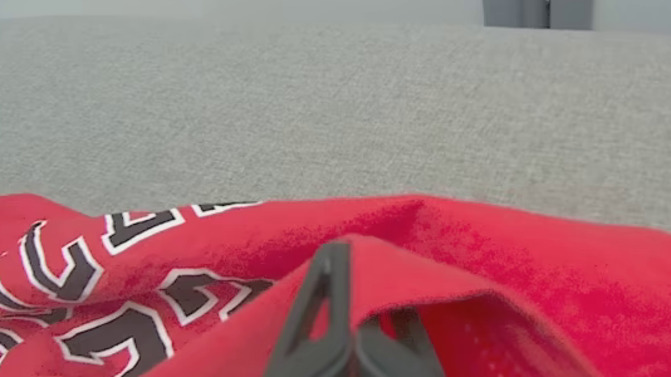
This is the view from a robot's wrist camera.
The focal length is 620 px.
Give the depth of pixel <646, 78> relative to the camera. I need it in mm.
about 285 mm
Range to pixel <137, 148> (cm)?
about 33.6 cm
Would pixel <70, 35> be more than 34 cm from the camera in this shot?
yes
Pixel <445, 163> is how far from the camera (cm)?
about 26.7 cm
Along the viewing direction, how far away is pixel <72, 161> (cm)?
about 34.4 cm
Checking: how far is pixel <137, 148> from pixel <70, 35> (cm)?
about 22.5 cm
